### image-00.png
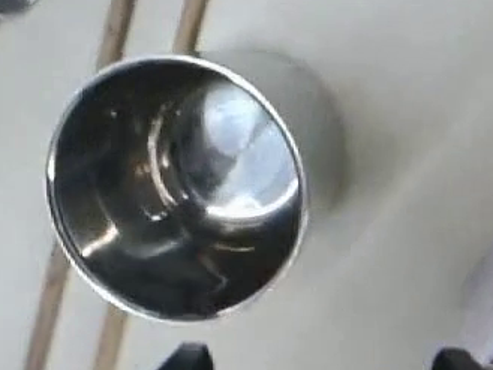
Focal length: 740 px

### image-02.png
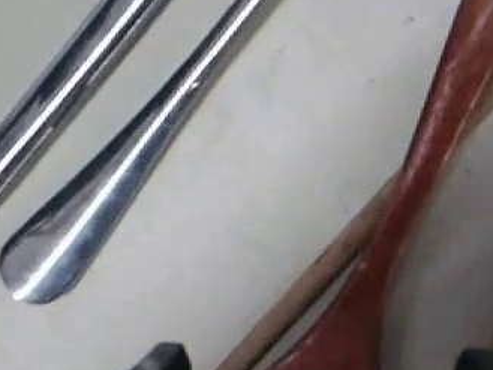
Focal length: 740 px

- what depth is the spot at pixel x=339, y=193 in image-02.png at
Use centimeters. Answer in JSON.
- {"answer_cm": 17}
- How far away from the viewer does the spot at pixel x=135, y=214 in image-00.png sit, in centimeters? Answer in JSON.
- {"answer_cm": 24}
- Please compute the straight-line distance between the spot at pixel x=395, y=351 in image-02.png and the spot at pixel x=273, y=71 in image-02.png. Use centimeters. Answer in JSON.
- {"answer_cm": 7}
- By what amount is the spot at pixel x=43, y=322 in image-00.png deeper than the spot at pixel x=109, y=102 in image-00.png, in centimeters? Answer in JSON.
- {"answer_cm": 8}
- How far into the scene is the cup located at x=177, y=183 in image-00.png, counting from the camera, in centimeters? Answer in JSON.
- {"answer_cm": 26}
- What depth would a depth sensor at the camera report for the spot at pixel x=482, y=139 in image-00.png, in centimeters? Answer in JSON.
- {"answer_cm": 24}
